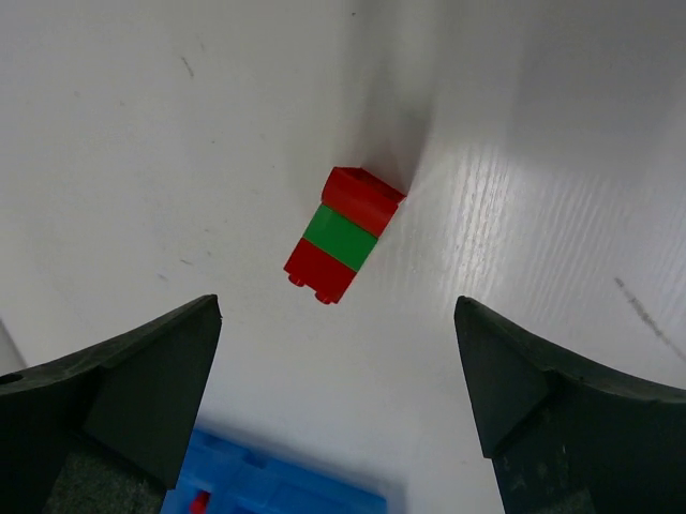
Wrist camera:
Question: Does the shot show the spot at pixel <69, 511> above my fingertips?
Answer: no

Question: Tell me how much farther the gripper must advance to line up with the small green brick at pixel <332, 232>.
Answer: 5.2 cm

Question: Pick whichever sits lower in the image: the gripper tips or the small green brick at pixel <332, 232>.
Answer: the gripper tips

